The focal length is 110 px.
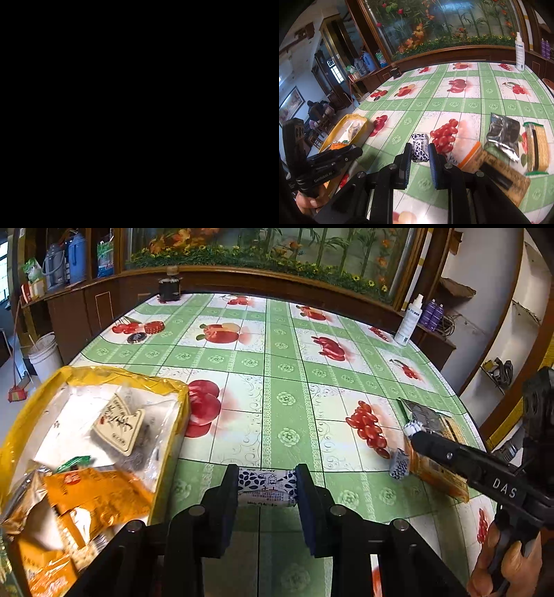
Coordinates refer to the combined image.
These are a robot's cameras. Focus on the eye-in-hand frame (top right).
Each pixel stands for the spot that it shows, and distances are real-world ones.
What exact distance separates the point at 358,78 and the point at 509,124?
213.1 centimetres

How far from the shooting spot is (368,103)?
46.5 centimetres

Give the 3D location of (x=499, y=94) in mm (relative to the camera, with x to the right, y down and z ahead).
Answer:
(218, -65, 220)

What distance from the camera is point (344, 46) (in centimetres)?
137.9

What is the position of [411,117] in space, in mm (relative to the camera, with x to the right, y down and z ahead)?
(-22, -3, 278)

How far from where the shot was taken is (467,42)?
82.1cm

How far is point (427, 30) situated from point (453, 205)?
132.8 cm

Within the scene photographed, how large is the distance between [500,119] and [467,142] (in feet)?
0.250

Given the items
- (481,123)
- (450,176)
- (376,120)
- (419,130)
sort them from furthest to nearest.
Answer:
1. (376,120)
2. (419,130)
3. (481,123)
4. (450,176)

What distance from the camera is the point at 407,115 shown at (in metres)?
0.291

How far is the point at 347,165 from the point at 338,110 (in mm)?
4351

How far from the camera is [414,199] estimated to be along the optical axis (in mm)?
132

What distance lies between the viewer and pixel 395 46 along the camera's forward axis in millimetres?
1180

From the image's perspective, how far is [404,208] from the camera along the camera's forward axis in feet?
0.401

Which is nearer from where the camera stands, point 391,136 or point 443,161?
point 443,161

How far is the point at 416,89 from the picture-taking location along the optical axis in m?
0.387

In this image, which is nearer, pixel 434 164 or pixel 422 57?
pixel 434 164

